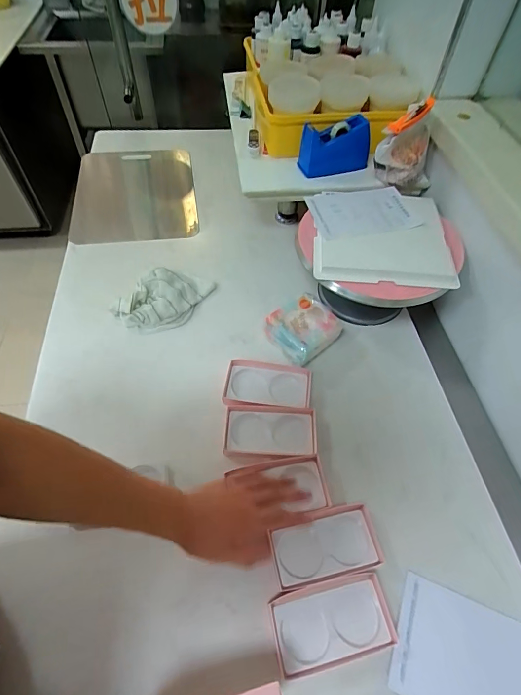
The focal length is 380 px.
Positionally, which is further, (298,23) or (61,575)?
(298,23)

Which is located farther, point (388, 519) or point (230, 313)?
point (230, 313)

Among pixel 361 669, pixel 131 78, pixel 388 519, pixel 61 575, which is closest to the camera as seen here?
pixel 361 669

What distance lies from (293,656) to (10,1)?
291.9 centimetres

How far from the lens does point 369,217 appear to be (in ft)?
2.295

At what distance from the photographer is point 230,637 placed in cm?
46.7

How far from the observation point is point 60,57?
1601 millimetres

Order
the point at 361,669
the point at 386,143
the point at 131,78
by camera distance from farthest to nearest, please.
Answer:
the point at 131,78, the point at 386,143, the point at 361,669

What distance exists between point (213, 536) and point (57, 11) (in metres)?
2.614

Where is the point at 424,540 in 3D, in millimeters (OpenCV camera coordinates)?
(232, 273, 541)

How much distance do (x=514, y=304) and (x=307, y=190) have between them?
44.5 centimetres

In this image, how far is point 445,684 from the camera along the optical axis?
0.454m

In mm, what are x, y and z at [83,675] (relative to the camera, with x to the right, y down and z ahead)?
(-204, 378, 441)

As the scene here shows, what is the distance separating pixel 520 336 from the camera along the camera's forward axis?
0.708 metres

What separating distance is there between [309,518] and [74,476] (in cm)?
31.8

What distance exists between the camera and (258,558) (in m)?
0.462

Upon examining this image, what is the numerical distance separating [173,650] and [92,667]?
0.093m

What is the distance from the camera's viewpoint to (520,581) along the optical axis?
0.515 m

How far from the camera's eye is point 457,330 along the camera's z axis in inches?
29.86

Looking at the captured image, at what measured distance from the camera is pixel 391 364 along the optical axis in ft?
2.260

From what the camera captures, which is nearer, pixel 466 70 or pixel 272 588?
pixel 272 588

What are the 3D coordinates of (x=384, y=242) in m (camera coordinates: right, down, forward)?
(0.212, -0.180, 0.656)

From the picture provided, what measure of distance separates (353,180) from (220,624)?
31.54 inches
